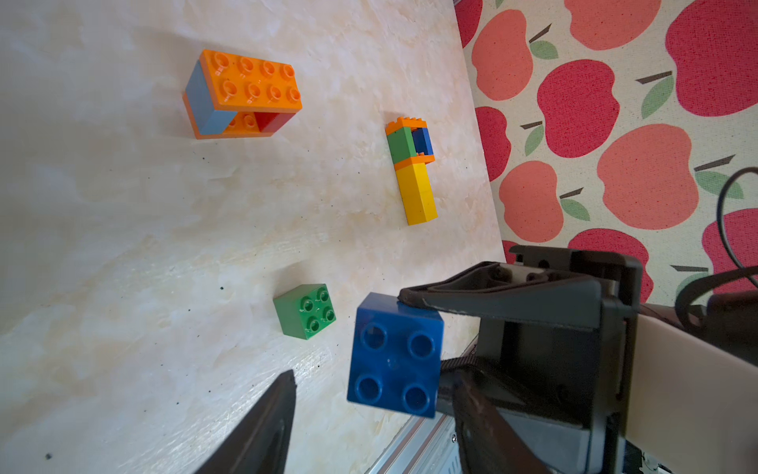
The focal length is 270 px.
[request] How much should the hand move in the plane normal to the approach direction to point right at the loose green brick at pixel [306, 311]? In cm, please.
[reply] In the tool frame, pointing the fingers straight at the loose green brick at pixel [306, 311] calls for a shift of 5.3 cm left and 5.7 cm down.
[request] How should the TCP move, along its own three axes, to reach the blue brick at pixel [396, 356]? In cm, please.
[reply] Relative to the gripper's fingertips, the blue brick at pixel [396, 356] is positioned 0.8 cm right, 1.1 cm up and 0.1 cm forward.
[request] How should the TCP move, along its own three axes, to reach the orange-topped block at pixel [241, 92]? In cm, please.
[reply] Relative to the gripper's fingertips, the orange-topped block at pixel [241, 92] is positioned 8.8 cm left, 8.6 cm up and 13.6 cm forward.
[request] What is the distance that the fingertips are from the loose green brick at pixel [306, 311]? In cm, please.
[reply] Distance from the fingertips to the loose green brick at pixel [306, 311]: 12.4 cm.
